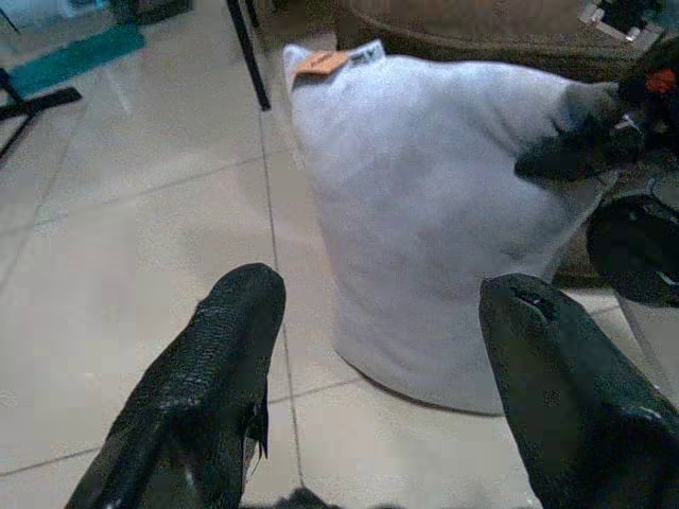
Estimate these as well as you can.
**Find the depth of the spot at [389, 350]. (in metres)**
Close to 0.514 meters.

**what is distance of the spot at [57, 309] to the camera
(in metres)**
The spot at [57, 309] sits about 0.835 meters away.

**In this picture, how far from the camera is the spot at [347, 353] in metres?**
Looks like 0.594 meters.

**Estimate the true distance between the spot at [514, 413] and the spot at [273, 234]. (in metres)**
Somewhere around 0.778 meters.

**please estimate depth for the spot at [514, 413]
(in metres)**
Maybe 0.083 meters.

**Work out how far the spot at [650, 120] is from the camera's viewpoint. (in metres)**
It's about 0.240 meters away.

